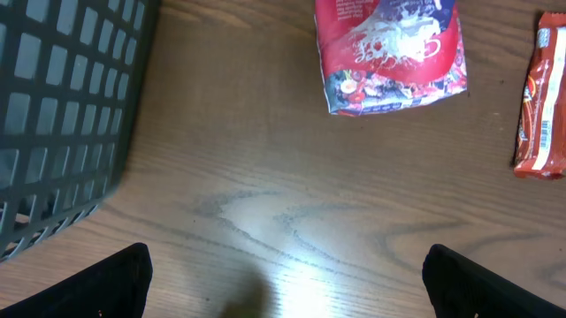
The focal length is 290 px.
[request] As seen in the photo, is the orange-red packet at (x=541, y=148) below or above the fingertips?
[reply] above
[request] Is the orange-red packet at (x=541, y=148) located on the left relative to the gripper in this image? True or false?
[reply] false
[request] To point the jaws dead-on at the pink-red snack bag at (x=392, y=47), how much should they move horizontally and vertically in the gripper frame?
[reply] 9.8cm to the right, then 4.9cm up
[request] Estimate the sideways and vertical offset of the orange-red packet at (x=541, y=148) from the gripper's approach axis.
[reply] 27.3cm to the right, then 5.1cm down
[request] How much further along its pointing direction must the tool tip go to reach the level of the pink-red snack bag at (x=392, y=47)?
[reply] 21.1cm
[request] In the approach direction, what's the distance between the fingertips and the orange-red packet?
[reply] 20.6cm
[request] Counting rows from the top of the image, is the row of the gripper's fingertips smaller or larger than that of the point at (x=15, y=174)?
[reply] larger
